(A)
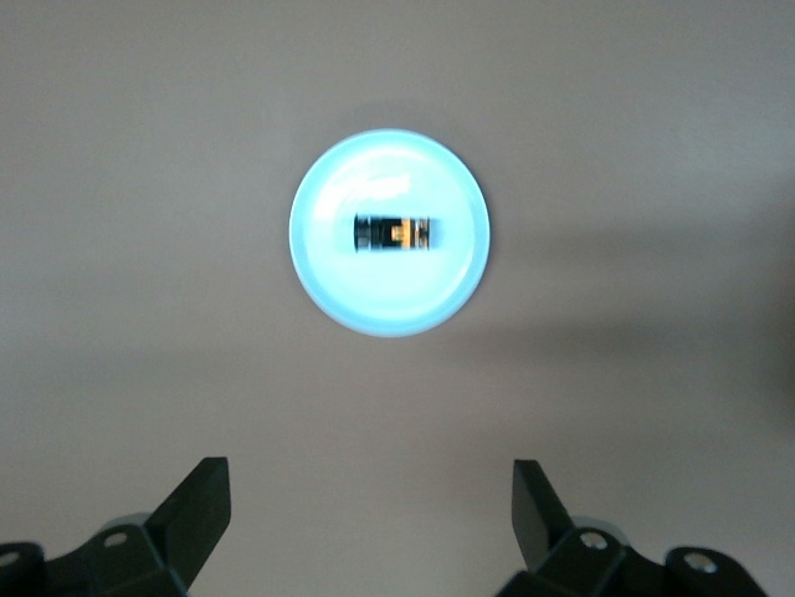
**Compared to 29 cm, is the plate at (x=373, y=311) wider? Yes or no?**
No.

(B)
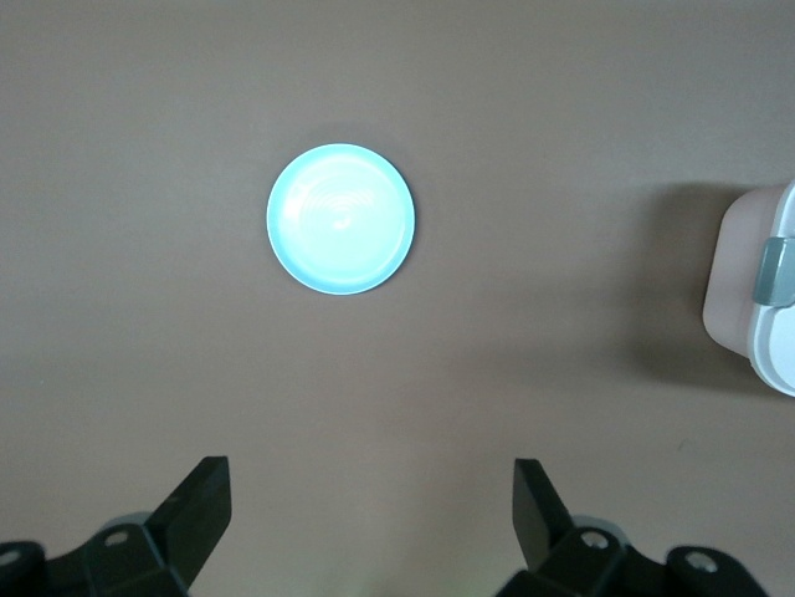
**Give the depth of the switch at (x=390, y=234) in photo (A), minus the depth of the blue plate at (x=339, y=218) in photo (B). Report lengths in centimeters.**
-18.5 cm.

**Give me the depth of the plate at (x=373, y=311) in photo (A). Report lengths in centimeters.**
46.5 cm.

